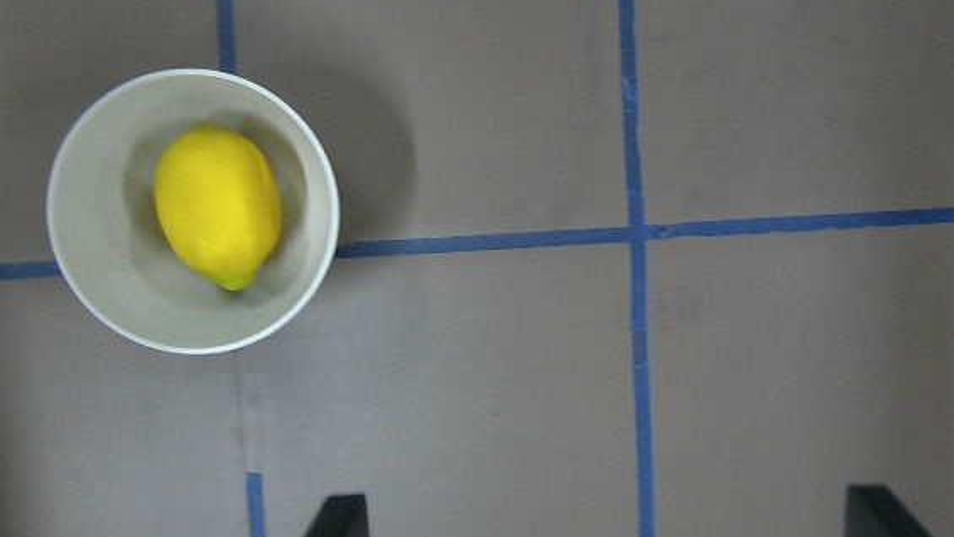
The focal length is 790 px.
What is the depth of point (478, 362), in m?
0.491
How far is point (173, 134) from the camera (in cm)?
45.3
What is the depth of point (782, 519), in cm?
50.4
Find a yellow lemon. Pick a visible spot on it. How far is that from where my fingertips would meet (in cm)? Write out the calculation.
Where the fingertips would meet: pixel (601, 507), depth ≈ 16.0 cm
Yellow lemon: pixel (215, 189), depth ≈ 42.3 cm
Ahead = object depth − fingertip depth = 42.3 − 16.0 = 26.3 cm
Right of the fingertips ≈ -18.9 cm
Down from the fingertips ≈ -7.6 cm
Total distance = √(ahead² + right² + down²) = √(26.3² + (-18.9)² + (-7.6)²) = 33.3 cm
